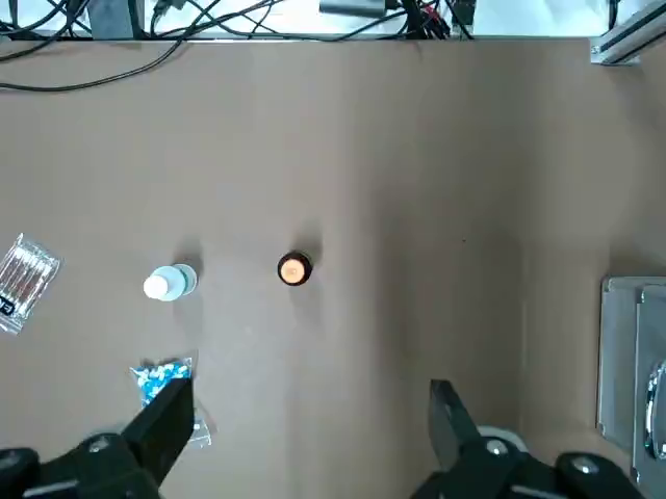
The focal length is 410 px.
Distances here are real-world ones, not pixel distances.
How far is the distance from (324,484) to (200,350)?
0.278 metres

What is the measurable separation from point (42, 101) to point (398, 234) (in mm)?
555

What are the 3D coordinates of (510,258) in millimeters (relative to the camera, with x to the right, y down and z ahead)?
(267, 5, 612)

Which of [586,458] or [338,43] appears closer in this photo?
[586,458]

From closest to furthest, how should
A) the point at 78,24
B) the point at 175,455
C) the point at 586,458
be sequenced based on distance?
1. the point at 586,458
2. the point at 175,455
3. the point at 78,24

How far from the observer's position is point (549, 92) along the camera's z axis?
60.8 centimetres

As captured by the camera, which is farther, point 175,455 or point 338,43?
point 338,43

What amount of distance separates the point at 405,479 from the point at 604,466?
1.992ft

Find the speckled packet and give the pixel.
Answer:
[164, 379]

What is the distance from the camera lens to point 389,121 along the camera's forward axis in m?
0.601

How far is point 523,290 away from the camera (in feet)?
2.014

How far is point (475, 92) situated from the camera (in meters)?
0.604

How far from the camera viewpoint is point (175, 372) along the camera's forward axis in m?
0.587

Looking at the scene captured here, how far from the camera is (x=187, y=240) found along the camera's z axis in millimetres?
595

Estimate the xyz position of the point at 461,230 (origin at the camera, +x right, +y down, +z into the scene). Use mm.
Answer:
(191, -38, 609)

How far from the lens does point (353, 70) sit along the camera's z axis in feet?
1.959

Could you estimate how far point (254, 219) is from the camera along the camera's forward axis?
23.52 inches

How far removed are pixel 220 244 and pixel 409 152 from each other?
313mm
